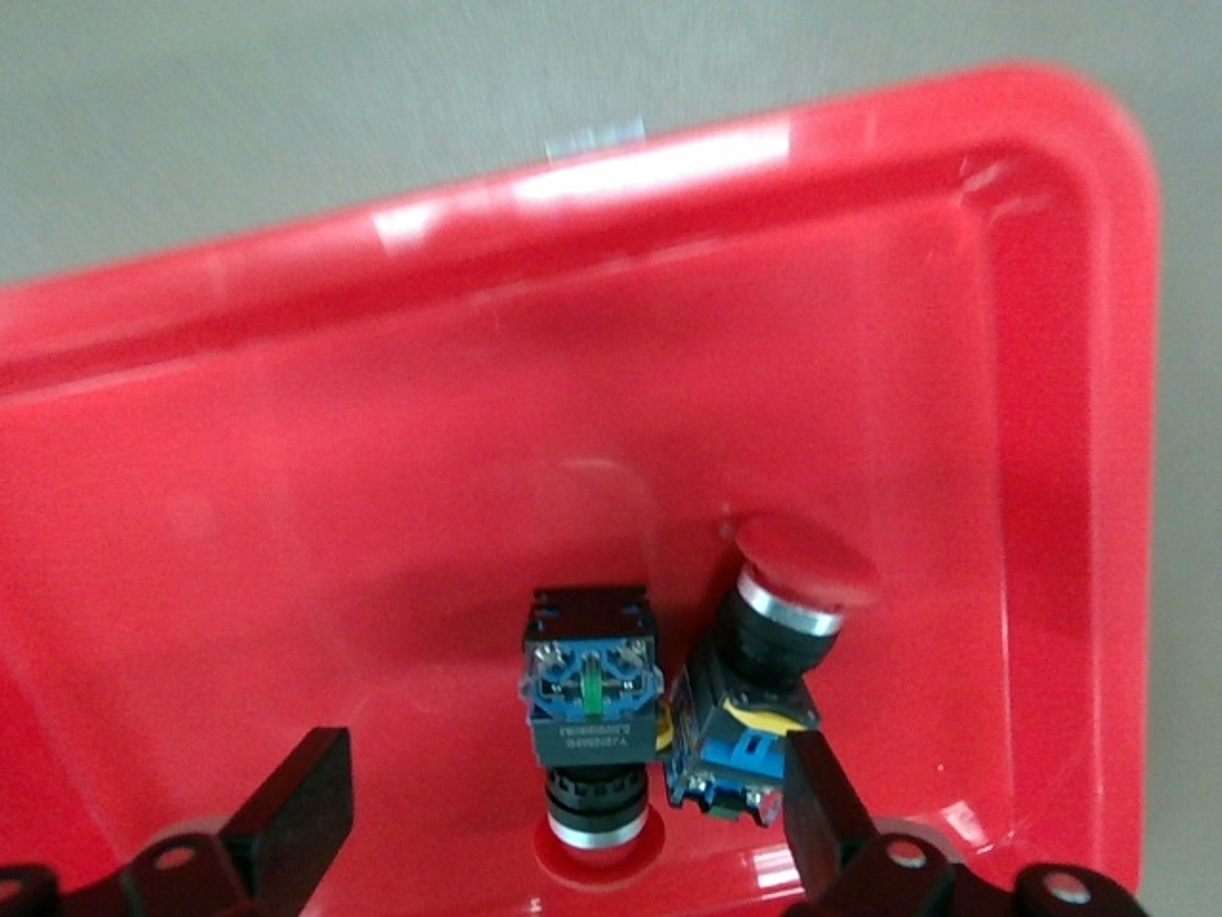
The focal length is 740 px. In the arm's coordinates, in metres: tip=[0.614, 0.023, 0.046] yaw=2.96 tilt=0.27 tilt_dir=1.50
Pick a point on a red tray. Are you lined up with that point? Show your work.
Red tray: at (308, 449)
Going straight down, the gripper lands at: (572, 685)
Offset right in the picture ≈ -0.067 m
Offset up in the picture ≈ 0.054 m
Picture right, in the arm's axes = (cos(yaw), sin(yaw)) = (cos(2.96), sin(2.96)) = (-0.984, 0.181)
Picture up, in the arm's axes = (-sin(yaw), cos(yaw)) = (-0.181, -0.984)
Move = offset right × picture right + offset up × picture up = -0.067 × (-0.984, 0.181) + 0.054 × (-0.181, -0.984) = (0.056, -0.065) m
New position = tip + move = (0.614, 0.023) + (0.056, -0.065) = (0.670, -0.042) m
Distance to move = √(0.056² + (-0.065)²) = 0.086 m
Lined up (within 0.02 m)? 0.086 ≥ 0.02, so no
